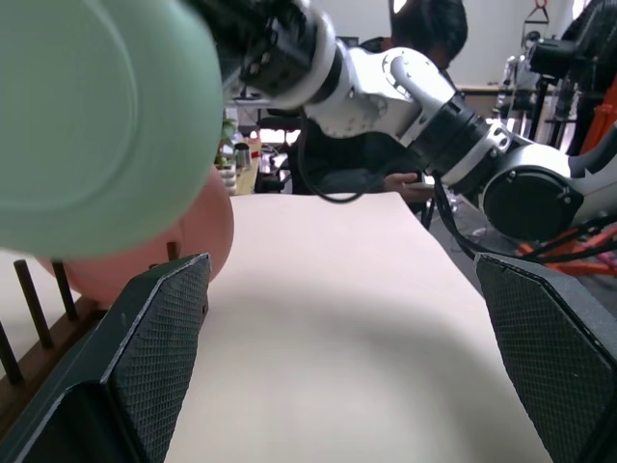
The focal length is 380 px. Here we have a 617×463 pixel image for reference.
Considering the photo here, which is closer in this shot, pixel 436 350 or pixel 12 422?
pixel 12 422

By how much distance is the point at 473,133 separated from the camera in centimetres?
30.4

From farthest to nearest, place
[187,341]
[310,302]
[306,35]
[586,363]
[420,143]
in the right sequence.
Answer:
[310,302], [420,143], [306,35], [187,341], [586,363]

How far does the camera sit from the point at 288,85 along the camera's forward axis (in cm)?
25.4

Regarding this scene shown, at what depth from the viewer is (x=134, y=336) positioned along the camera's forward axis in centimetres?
6.3

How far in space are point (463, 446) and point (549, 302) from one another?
22.7 cm

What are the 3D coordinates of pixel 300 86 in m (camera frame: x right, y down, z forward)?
(-0.005, -0.099, 0.256)

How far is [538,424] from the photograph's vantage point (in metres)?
0.074

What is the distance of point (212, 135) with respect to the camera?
0.160 m

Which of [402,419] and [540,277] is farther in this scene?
[402,419]

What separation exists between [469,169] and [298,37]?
17.2cm

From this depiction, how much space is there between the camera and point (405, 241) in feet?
1.819

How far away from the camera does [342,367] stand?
314 millimetres

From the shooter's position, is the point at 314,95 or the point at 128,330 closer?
the point at 128,330

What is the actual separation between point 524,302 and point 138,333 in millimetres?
77

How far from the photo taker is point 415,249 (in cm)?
53.1

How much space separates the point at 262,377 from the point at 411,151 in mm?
229

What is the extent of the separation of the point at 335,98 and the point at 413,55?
93mm

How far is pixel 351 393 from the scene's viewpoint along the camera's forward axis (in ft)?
0.952

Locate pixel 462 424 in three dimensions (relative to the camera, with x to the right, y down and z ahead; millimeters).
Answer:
(110, 136, 265)

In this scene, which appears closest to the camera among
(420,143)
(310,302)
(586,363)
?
(586,363)

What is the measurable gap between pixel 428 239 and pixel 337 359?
0.298 m

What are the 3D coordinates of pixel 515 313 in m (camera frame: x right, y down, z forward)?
(0.046, 0.018, 0.083)
